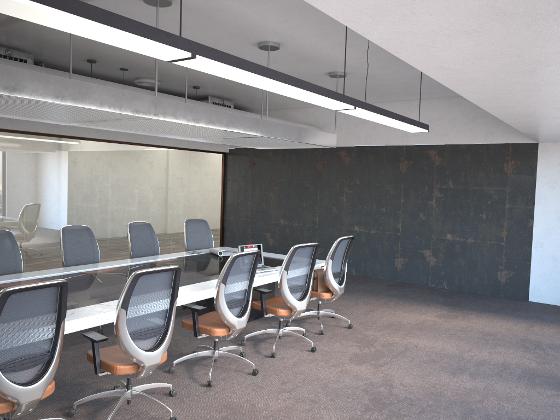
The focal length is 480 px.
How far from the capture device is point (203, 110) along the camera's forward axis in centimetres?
476

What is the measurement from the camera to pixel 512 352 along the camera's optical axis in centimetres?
531

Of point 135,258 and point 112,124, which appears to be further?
point 135,258

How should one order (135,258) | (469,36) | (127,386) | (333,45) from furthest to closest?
(135,258) > (333,45) > (127,386) > (469,36)

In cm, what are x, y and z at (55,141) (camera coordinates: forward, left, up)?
(808, 374, 114)

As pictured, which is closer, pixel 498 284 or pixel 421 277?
pixel 498 284

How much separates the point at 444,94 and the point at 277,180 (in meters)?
3.96

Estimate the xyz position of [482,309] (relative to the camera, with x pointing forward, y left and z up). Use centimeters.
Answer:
(718, -299, -147)

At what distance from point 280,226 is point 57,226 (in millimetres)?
4493

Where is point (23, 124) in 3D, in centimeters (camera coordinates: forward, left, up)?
(752, 397, 133)

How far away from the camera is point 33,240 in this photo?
7.88 metres

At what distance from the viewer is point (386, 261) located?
9.21 m

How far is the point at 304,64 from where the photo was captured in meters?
6.44

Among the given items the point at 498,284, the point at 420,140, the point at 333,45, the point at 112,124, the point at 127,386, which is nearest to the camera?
the point at 127,386

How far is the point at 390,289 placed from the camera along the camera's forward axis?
27.4ft

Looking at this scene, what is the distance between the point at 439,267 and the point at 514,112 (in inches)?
172

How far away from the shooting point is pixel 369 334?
5761 mm

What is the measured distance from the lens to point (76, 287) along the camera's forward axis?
445cm

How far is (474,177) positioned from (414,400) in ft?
17.1

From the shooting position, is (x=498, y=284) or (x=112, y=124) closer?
(x=112, y=124)

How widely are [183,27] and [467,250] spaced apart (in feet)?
19.6

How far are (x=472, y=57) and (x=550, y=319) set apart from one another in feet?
17.3

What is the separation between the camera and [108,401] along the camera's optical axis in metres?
3.83
